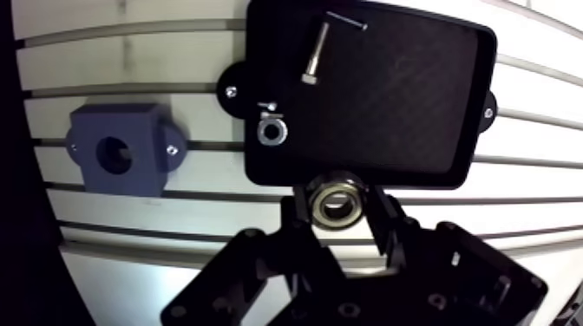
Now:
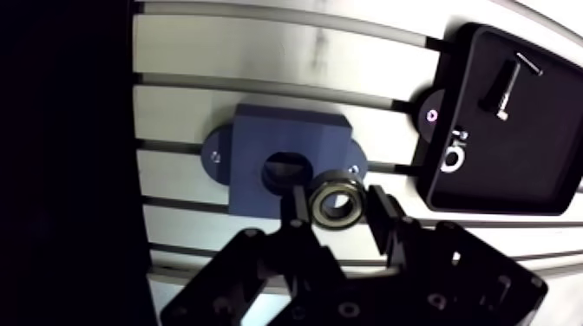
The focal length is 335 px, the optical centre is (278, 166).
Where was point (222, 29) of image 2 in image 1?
[64, 51]
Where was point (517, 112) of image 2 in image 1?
[348, 75]
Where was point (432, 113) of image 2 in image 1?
[232, 89]
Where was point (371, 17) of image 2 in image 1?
[162, 17]
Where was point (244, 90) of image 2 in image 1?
[86, 94]
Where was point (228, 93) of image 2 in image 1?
[76, 97]
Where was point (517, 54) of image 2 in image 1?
[327, 13]
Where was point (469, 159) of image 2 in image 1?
[293, 129]
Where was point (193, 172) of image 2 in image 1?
[66, 161]
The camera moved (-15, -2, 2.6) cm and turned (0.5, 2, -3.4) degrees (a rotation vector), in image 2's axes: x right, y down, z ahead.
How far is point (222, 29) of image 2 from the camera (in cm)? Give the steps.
Match in image 1: (64, 51)
Lens distortion: too large to triangulate
Depth ≈ 19.8 cm
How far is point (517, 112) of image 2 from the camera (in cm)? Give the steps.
Match in image 1: (348, 75)
Lens distortion: too large to triangulate
Depth ≈ 22.2 cm
